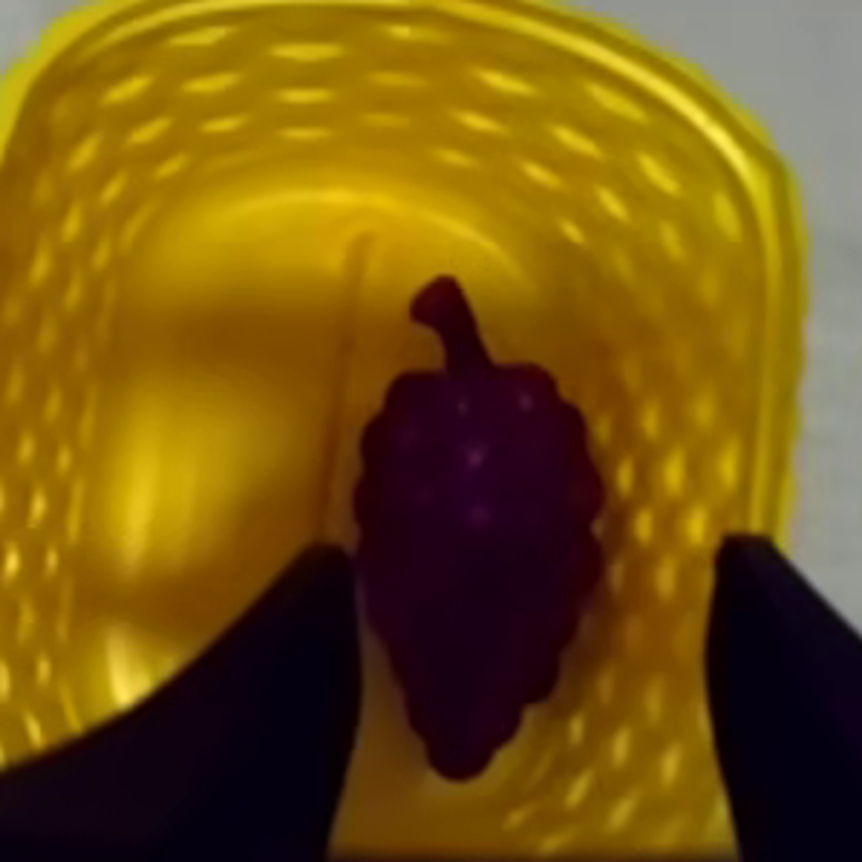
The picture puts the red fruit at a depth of eleven inches.
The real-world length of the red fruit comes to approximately five inches.
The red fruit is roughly two inches across.
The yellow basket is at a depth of twelve inches.
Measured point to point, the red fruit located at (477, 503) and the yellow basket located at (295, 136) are four inches apart.
